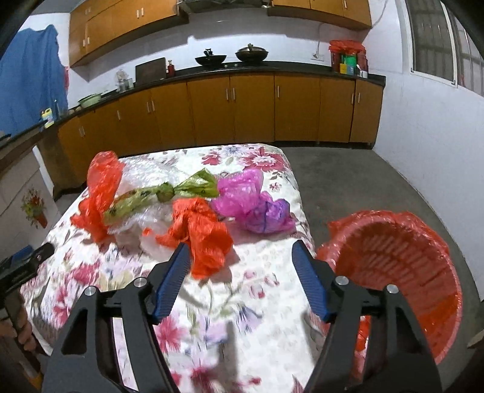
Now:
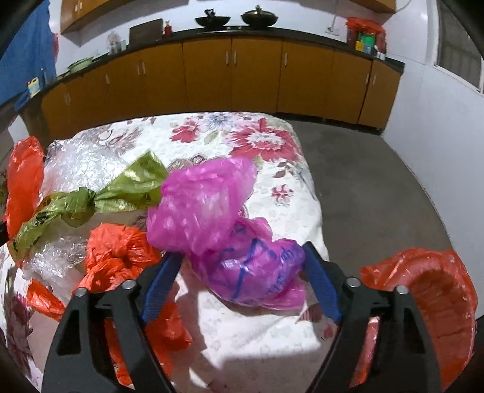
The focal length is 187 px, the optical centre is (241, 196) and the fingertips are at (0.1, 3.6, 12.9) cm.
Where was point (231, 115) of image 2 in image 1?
[240, 146]
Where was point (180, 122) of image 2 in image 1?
[205, 152]
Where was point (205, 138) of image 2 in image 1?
[226, 162]
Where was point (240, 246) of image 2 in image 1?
[260, 206]
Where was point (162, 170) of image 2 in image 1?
[212, 178]
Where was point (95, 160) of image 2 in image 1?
[165, 170]
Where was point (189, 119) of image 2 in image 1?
[212, 150]
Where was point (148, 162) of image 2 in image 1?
[204, 174]
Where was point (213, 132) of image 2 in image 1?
[230, 158]
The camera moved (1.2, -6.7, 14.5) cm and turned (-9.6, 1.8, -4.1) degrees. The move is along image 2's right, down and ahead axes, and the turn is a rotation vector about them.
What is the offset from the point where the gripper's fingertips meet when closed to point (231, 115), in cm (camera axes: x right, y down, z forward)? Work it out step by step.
In image 1: (240, 146)
Lens distortion: small
With the camera's turn undone = (240, 146) rotated by (9.6, -1.8, 4.1) degrees = (239, 110)
Disparity in x = 239 - 231 = 8 px, too small to triangulate
Depth by eye ~ 31.5 cm
Right of the camera ~ -1.8 cm
Down from the camera ~ -14.6 cm
Offset = (right, down, depth) - fingertips = (-1.8, -14.6, 31.5) - (0.1, 3.6, 12.9) = (-1.9, -18.2, 18.6) cm
Between the fingers? no
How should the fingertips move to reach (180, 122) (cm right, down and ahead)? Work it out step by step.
In image 1: (205, 152)
Lens distortion: too large to triangulate
Depth by eye ~ 30.6 cm
Right of the camera ~ -11.1 cm
Down from the camera ~ -13.3 cm
Offset = (right, down, depth) - fingertips = (-11.1, -13.3, 30.6) - (0.1, 3.6, 12.9) = (-11.2, -16.9, 17.7) cm
Between the fingers? no
